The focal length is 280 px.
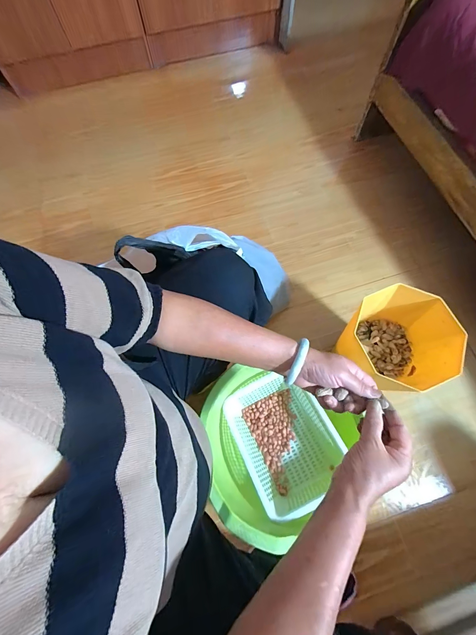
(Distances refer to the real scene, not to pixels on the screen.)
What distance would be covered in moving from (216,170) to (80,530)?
113.5 cm

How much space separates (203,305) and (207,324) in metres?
0.030

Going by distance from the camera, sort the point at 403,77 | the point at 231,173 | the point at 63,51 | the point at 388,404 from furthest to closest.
the point at 63,51
the point at 231,173
the point at 403,77
the point at 388,404

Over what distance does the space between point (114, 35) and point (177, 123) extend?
16.54 inches

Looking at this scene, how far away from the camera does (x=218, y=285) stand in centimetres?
48.4

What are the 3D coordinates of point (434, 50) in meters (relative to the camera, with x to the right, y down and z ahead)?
(0.483, -0.657, 0.696)

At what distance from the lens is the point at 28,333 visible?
0.686ft

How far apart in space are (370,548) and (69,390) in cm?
82.5

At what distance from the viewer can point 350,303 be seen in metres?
0.868

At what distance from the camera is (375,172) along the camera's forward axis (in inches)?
42.35

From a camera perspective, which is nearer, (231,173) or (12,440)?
(12,440)

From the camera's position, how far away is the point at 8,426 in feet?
0.605

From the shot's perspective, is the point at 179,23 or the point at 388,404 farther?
the point at 179,23

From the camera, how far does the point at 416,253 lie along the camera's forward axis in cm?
97.8

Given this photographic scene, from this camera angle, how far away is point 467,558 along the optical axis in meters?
0.672

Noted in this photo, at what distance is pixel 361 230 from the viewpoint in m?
0.988

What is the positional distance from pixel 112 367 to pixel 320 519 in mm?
284

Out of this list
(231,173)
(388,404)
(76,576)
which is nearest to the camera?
(76,576)

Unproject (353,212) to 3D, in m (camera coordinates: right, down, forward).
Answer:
(0.415, -0.380, 1.019)

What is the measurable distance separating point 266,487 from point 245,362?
40.7 centimetres

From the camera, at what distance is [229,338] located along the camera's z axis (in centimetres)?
38.7

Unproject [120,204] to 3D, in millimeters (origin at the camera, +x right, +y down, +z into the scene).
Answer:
(-430, -414, 1033)

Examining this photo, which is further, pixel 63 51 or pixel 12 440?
pixel 63 51
